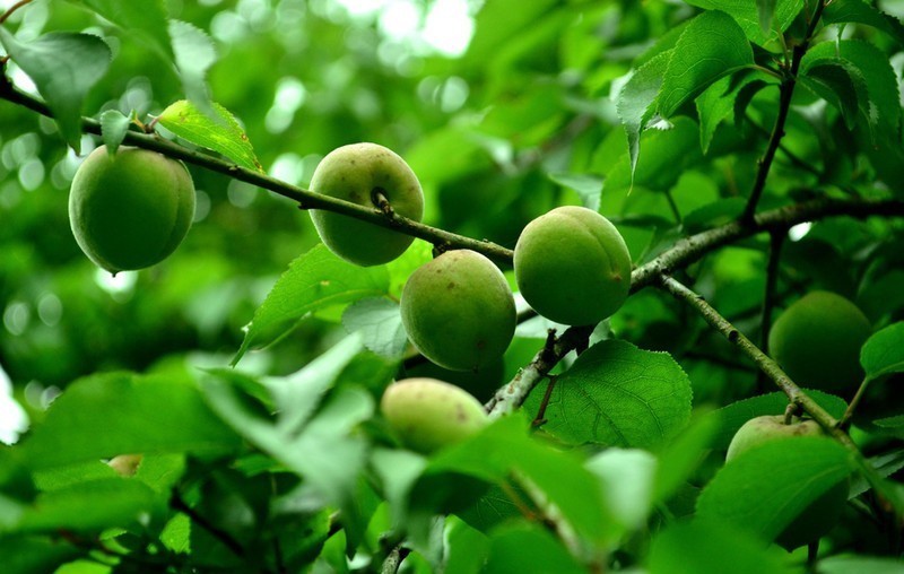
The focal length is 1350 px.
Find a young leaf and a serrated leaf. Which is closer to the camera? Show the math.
Young leaf: at (125, 420), depth ≈ 34.2 cm
Serrated leaf: at (618, 398), depth ≈ 43.8 cm
Comparison: 34.2 < 43.8
Closer to the camera: young leaf
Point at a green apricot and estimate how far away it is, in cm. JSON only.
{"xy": [816, 509], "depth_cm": 39.5}
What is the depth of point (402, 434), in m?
0.349
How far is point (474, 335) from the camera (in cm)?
41.9
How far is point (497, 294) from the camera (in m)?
0.424
